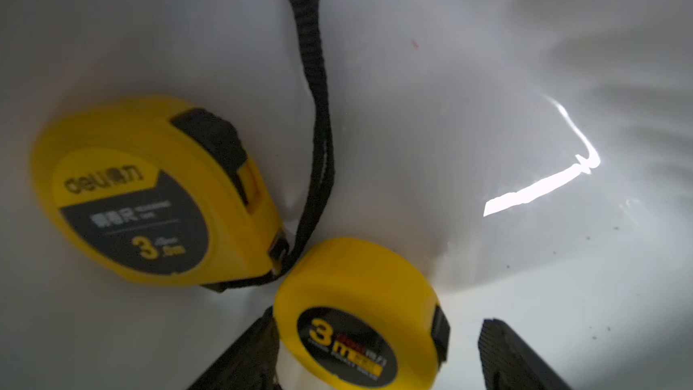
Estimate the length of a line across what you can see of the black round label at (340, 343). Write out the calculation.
Real size ≈ 3.6 cm
Edge pixels: (298, 317), (395, 377)
Apparent size = √((395 − 298)² + (377 − 317)²) = 114 px
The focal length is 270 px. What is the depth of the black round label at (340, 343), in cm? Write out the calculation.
Depth = focal length × real size ÷ apparent size = 270 × 3.6 ÷ 114 = 8.5 cm
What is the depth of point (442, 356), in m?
0.084
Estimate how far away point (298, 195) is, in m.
0.097
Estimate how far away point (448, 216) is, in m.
0.096
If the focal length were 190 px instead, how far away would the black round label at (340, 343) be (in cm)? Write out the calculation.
Depth = focal length × real size ÷ apparent size = 190 × 3.6 ÷ 114 = 6.0 cm
